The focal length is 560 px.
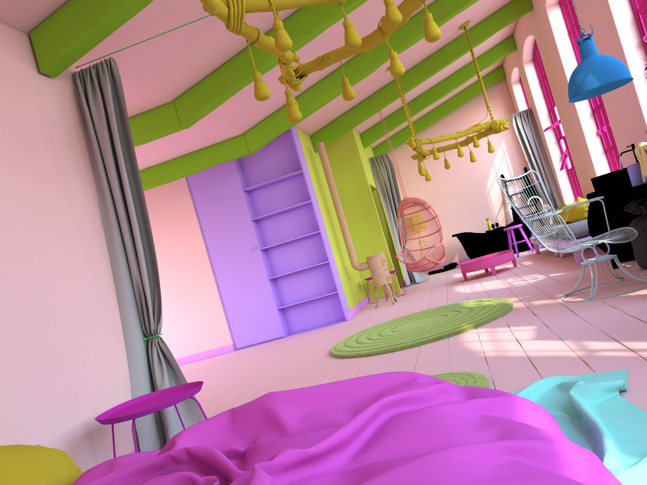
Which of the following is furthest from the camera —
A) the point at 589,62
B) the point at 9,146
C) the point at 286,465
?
the point at 589,62

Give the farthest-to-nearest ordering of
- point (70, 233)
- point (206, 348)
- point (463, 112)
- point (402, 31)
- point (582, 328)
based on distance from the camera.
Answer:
point (463, 112)
point (206, 348)
point (402, 31)
point (582, 328)
point (70, 233)

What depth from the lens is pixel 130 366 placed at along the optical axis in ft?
12.3

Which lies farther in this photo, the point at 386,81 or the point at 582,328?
the point at 386,81

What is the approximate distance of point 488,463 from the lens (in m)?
1.37

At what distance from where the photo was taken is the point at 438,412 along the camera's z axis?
5.64 feet

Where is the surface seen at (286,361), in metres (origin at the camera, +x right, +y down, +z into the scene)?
(-0.40, 1.23, 6.13)

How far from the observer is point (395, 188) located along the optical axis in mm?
11650

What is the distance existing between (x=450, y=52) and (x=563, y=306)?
561 cm

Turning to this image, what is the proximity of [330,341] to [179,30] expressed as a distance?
150 inches

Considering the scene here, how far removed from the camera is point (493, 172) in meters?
13.0

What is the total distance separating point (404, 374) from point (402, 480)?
916 millimetres

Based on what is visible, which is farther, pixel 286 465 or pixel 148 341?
pixel 148 341

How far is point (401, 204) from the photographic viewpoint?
981cm

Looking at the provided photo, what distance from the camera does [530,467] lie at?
4.52ft

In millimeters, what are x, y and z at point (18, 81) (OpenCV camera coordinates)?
(-1913, -1049, 3515)

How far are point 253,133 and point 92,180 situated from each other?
3.89 meters

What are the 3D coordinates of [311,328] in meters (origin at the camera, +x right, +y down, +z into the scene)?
(-0.18, 1.22, 8.58)

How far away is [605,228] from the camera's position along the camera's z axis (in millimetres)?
5911

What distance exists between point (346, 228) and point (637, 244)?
452cm

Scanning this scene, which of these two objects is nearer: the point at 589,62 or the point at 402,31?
the point at 589,62

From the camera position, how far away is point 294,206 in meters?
8.39

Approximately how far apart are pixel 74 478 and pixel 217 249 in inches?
253
